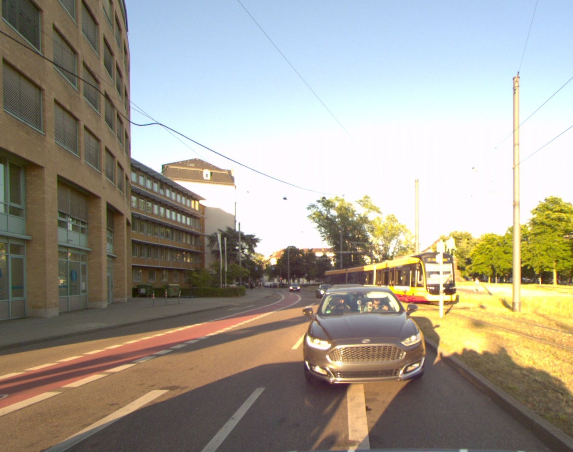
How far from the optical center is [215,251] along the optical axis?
64138mm

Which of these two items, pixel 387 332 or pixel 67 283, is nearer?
pixel 387 332

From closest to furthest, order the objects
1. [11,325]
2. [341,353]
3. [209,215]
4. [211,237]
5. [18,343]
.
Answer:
[341,353] < [18,343] < [11,325] < [211,237] < [209,215]

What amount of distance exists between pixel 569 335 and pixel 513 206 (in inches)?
308

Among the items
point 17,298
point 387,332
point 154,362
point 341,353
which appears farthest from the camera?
point 17,298

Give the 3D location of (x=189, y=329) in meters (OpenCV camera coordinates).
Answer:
(-3.63, 4.10, 13.42)

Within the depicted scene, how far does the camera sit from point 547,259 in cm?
5032

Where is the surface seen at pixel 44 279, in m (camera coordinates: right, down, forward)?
(-10.51, 2.61, 17.16)

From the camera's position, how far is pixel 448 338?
25.7ft

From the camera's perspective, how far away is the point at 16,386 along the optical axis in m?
6.63

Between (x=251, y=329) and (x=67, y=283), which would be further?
(x=67, y=283)

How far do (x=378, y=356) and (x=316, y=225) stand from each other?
66.5 m

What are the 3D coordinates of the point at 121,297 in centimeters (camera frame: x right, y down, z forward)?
(-1208, 566, 2771)

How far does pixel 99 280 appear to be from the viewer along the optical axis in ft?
74.1

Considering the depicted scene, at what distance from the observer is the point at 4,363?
896cm

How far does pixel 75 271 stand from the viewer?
22.5 meters

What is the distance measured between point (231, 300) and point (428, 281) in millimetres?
19726

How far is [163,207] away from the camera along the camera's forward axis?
5313cm

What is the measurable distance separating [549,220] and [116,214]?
200ft

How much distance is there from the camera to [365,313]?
6.52m

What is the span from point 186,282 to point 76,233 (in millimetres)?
36483

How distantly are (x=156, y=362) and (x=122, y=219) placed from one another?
2298cm

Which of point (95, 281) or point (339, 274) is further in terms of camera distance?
point (339, 274)
